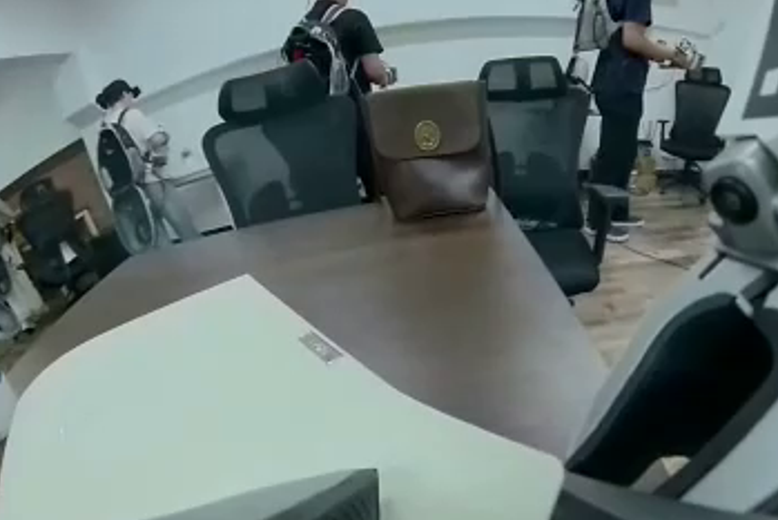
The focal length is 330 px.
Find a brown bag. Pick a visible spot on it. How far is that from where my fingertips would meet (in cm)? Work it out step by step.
Where the fingertips would meet: at (460, 455), depth: about 11.0 cm
Brown bag: at (426, 188), depth: about 46.9 cm
Ahead = object depth - fingertip depth = 46.9 - 11.0 = 35.9 cm
Right of the fingertips: about -2.3 cm
Down from the fingertips: about -21.7 cm
Distance = sqrt(ahead^2 + right^2 + down^2) = sqrt(35.9^2 + (-2.3)^2 + (-21.7)^2) = 42.0 cm
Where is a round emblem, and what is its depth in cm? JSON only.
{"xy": [426, 137], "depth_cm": 43.7}
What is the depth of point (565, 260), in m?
0.92
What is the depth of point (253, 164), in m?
0.98
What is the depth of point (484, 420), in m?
0.20
